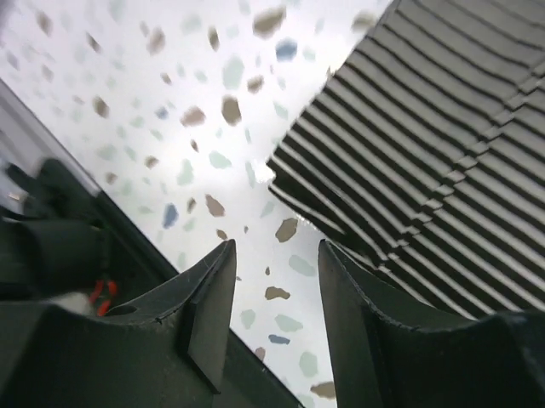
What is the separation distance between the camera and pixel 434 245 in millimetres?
202

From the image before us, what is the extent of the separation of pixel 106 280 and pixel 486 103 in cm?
31.3

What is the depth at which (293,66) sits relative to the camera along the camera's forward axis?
0.230m

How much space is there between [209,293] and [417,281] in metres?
0.154

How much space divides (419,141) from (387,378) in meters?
0.171

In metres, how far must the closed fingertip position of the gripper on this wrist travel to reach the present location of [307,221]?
0.086

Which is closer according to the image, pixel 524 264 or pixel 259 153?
pixel 524 264

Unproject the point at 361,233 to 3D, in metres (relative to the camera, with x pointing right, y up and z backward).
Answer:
(0.053, -0.016, -0.217)

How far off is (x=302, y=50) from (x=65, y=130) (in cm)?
24.2

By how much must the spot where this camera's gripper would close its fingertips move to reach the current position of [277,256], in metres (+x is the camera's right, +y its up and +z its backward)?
(0.000, -0.016, -0.092)

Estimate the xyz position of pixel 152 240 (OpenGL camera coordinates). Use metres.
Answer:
(-0.107, -0.027, -0.284)

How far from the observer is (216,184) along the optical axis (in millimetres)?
258

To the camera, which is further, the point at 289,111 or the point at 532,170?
the point at 289,111

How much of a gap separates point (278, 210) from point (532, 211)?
5.96 inches

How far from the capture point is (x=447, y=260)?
0.199m

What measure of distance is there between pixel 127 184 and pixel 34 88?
158 millimetres

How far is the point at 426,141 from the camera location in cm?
20.0

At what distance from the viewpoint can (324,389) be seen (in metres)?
0.232

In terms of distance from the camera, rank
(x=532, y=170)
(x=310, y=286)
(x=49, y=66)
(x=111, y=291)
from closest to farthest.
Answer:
(x=532, y=170), (x=310, y=286), (x=111, y=291), (x=49, y=66)

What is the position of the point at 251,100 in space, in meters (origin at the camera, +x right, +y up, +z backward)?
(-0.020, 0.079, -0.243)

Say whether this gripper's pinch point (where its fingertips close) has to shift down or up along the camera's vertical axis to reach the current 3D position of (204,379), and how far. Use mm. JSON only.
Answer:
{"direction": "down", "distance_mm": 28}

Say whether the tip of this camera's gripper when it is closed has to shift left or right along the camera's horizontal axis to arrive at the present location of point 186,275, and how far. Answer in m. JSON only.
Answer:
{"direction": "left", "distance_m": 0.026}

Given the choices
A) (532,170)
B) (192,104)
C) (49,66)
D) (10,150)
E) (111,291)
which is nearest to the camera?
(532,170)

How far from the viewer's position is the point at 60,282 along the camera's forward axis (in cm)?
24.9

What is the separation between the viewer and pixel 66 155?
320 mm

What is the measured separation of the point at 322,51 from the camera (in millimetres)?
222

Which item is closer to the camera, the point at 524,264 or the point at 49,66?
the point at 524,264
